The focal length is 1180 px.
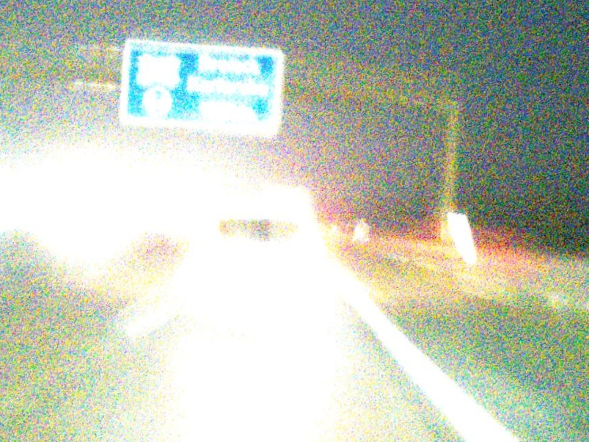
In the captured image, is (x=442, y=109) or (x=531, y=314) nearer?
(x=531, y=314)

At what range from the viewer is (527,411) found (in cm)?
1014

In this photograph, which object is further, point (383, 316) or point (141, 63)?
point (141, 63)

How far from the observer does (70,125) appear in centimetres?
4563

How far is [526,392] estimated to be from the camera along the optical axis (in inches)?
440

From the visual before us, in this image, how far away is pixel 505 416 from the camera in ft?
30.9

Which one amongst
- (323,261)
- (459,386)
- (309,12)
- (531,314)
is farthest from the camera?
(309,12)

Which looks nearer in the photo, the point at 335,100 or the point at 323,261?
the point at 323,261

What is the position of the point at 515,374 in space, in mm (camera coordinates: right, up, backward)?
(2381, -1566, -12700)

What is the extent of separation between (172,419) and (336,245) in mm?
5714

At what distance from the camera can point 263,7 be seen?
45.6 metres

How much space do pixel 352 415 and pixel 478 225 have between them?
2393cm

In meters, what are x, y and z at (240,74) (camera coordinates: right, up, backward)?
(-2.09, 5.42, -46.02)

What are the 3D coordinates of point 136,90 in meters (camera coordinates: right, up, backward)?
(-6.11, 4.81, -45.94)

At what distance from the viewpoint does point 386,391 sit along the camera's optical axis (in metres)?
11.2

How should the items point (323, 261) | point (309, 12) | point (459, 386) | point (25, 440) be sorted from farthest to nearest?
1. point (309, 12)
2. point (323, 261)
3. point (459, 386)
4. point (25, 440)

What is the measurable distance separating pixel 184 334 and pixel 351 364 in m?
2.39

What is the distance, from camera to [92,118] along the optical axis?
4581 cm

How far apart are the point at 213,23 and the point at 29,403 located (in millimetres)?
36686

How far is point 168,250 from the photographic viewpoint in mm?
14405

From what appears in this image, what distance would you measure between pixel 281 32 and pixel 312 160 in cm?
486

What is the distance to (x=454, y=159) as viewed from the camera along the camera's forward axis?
46044mm

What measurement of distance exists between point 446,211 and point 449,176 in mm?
1377
